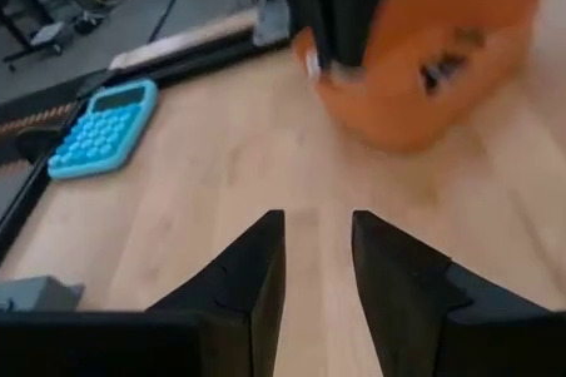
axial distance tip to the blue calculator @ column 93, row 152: 34 cm
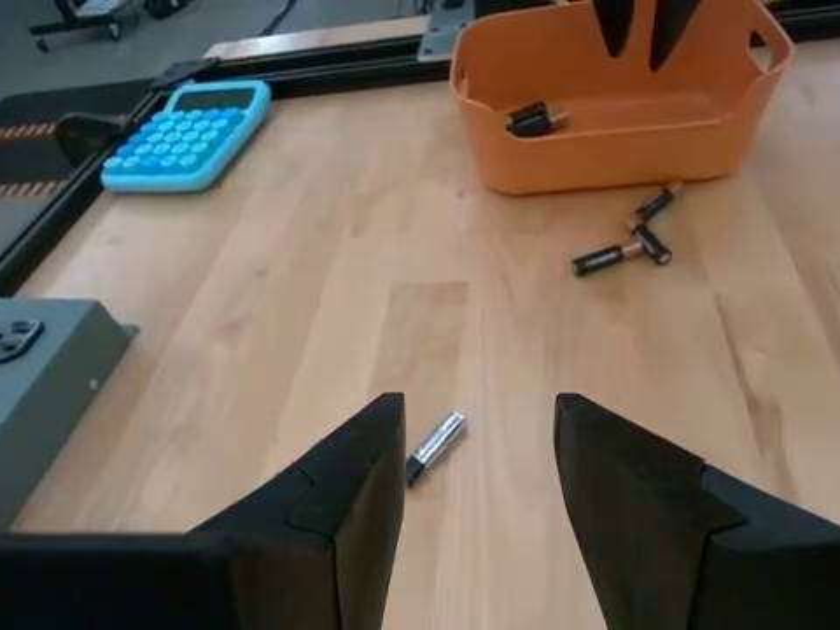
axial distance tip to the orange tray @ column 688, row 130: 26 cm
